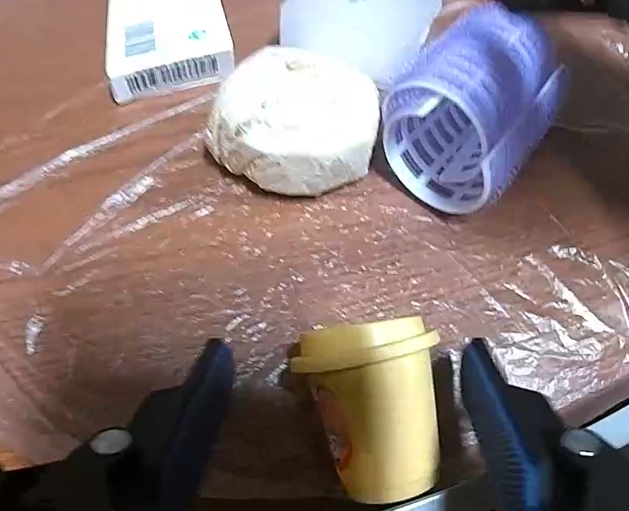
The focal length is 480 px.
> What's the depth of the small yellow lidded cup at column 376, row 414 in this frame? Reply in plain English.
Depth: 9.9cm.
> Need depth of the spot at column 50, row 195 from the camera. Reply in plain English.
Somewhere near 15.0cm.
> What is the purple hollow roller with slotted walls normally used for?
It is normally used for curling or styling hair.
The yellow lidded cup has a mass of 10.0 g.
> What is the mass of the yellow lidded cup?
10.0 g
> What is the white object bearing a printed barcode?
A small box
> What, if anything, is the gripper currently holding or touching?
Nothing
